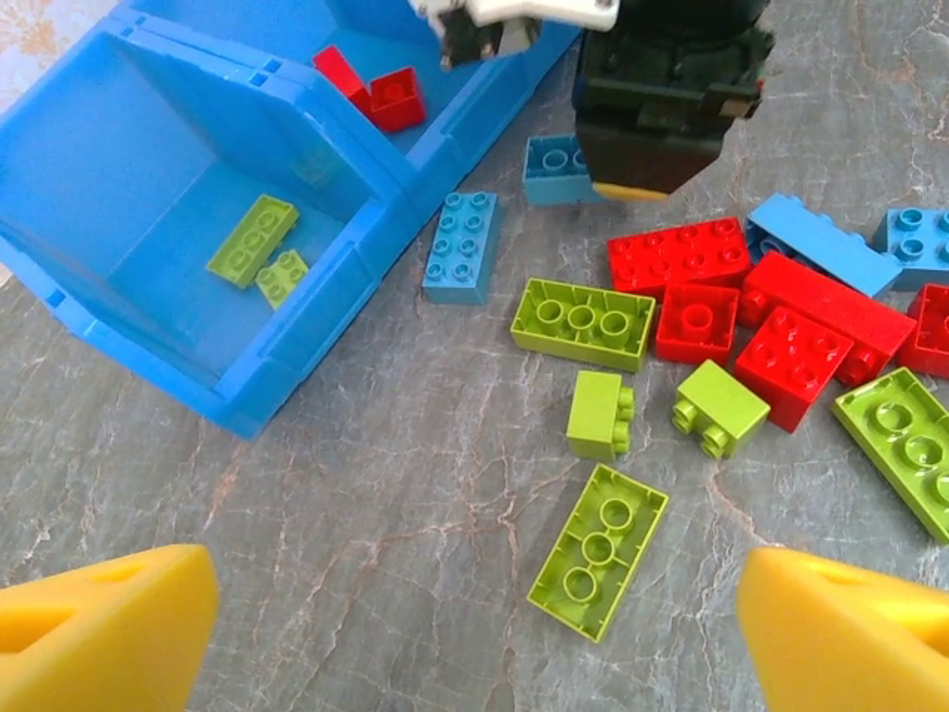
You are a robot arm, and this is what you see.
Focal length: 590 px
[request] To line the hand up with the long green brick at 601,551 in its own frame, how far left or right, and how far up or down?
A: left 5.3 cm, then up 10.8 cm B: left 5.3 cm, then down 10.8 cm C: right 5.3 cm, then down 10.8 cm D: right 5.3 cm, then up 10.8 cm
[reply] C
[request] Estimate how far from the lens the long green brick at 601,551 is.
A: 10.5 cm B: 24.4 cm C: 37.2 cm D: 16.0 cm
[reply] B
